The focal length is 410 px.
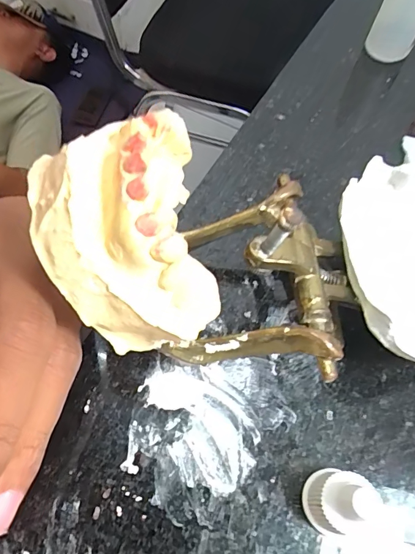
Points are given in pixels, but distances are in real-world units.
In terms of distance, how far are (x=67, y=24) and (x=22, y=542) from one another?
5.304 ft

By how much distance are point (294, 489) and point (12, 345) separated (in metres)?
0.101

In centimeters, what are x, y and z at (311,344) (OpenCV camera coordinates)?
(3.1, 2.1, 12.7)

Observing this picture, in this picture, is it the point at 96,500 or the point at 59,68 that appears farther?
the point at 59,68

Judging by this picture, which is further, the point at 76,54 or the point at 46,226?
the point at 76,54

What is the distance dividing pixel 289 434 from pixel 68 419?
7.8cm

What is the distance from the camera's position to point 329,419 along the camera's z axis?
14.7 centimetres

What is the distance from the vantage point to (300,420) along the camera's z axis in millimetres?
146

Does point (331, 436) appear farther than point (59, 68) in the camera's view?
No

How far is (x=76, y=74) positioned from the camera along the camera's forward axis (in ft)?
4.526

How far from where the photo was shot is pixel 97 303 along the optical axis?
0.101m

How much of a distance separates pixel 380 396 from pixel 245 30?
46.15 inches

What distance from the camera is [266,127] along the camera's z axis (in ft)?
0.709

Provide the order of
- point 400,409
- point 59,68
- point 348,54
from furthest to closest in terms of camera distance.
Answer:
point 59,68 → point 348,54 → point 400,409

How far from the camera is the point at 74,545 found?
0.120 metres

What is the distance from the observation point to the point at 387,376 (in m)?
0.156

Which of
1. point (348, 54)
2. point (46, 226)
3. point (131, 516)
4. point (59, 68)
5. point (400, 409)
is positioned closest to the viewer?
point (46, 226)

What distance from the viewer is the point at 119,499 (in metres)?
0.128

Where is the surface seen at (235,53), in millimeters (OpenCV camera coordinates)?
(72, -620, 1196)

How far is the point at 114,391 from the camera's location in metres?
0.145

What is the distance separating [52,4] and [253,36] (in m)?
0.728

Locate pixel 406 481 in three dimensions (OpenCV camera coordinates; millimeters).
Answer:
(66, 69, 139)
